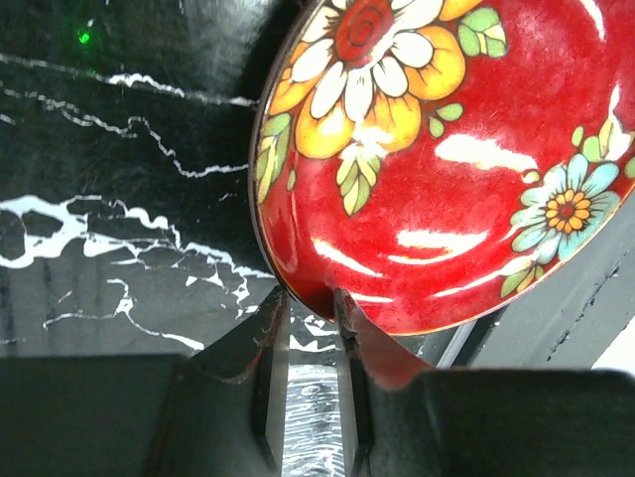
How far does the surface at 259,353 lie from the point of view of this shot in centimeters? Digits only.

8.1

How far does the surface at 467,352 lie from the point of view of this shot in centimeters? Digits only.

23.6

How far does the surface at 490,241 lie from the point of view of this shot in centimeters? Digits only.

16.5

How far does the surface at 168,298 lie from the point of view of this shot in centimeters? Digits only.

14.6

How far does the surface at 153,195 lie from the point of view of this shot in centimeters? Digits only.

12.3

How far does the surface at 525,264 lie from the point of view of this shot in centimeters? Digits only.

17.2

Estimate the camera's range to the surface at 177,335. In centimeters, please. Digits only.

15.7

